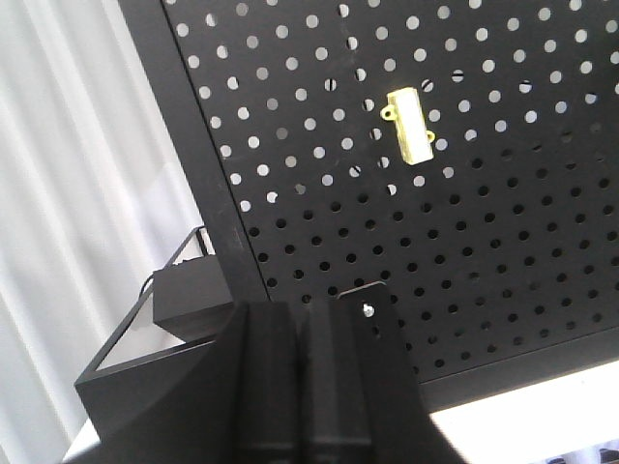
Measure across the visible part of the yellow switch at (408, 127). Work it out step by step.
Actual size ≈ 3.8 cm
Opposite edges: (393, 90), (422, 161)
Apparent size = √((422 - 393)² + (161 - 90)²) = 77 px
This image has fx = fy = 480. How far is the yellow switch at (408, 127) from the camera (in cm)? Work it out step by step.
Distance from the camera = focal length × actual size / apparent size = 480 × 3.8 / 77 = 23.7 cm
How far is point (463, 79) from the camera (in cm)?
24.8
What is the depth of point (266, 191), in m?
0.258
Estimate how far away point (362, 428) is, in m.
0.068
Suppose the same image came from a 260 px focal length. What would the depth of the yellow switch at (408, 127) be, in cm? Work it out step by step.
Distance from the camera = focal length × actual size / apparent size = 260 × 3.8 / 77 = 12.8 cm
